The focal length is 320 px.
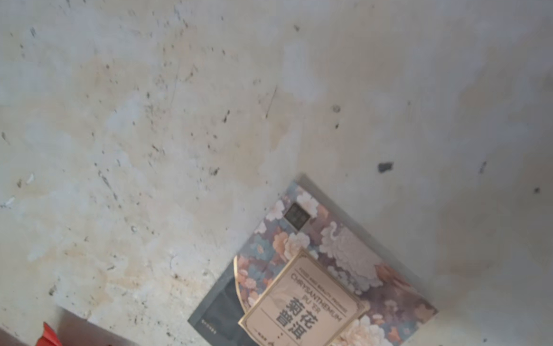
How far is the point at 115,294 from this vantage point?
166mm

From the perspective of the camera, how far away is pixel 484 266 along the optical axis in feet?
0.42

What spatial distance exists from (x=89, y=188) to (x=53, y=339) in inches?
3.32

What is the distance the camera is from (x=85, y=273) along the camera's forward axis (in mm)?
170

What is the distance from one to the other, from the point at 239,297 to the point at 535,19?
6.04 inches

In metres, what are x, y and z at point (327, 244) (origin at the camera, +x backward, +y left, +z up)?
(-0.141, -0.023, -0.030)

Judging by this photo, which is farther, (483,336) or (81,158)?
(81,158)

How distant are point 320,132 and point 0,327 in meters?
0.23

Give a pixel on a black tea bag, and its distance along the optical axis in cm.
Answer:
(311, 305), 14.2 cm

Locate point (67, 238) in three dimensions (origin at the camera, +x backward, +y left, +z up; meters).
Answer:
(-0.172, 0.119, -0.035)

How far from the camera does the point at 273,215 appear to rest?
0.15 m

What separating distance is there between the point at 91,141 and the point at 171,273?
3.00 inches

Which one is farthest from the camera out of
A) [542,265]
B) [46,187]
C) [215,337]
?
[46,187]

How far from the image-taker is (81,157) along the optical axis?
0.17m

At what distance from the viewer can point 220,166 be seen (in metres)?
0.15

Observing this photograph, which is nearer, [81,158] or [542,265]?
[542,265]

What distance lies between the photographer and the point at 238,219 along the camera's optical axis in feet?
0.49

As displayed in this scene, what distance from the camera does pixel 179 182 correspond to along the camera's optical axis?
156 millimetres
